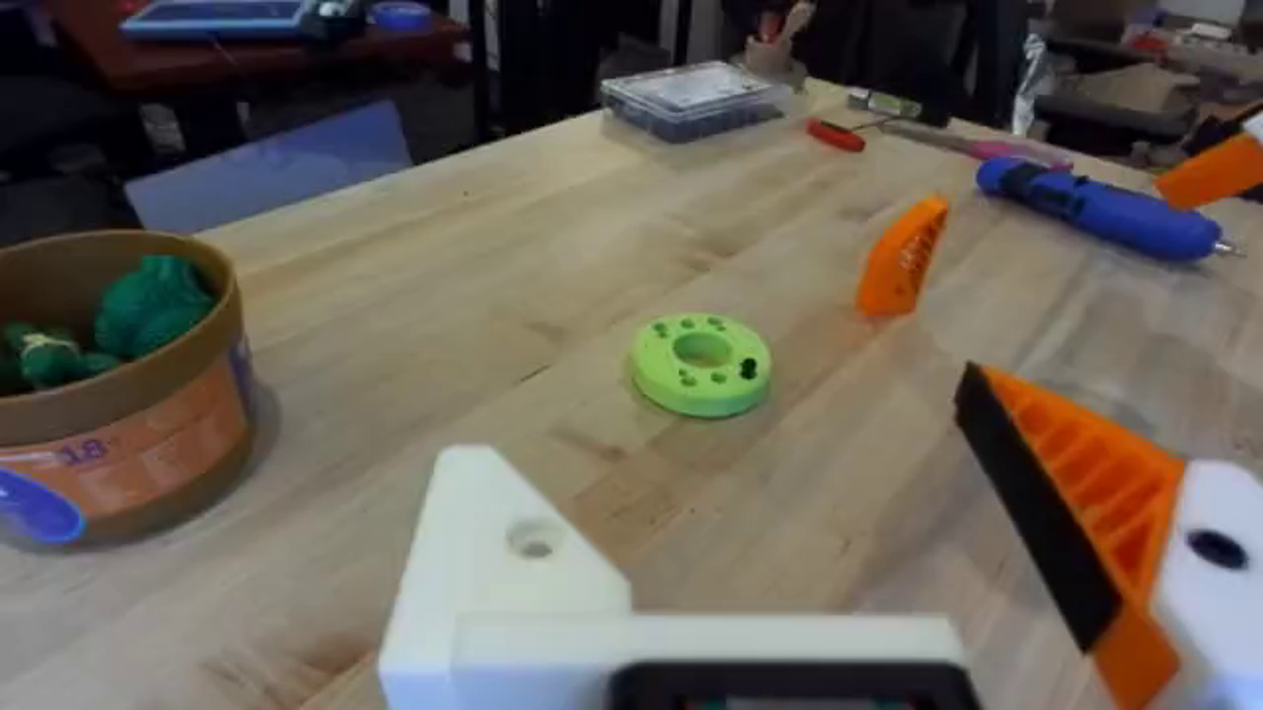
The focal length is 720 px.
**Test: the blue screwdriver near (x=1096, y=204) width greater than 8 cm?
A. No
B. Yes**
A. No

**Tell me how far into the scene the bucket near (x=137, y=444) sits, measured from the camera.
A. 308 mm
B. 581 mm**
A. 308 mm

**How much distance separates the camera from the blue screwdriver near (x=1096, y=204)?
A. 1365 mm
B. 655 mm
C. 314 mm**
B. 655 mm

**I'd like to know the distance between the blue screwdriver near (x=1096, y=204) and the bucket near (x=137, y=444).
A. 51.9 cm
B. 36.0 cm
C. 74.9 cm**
C. 74.9 cm

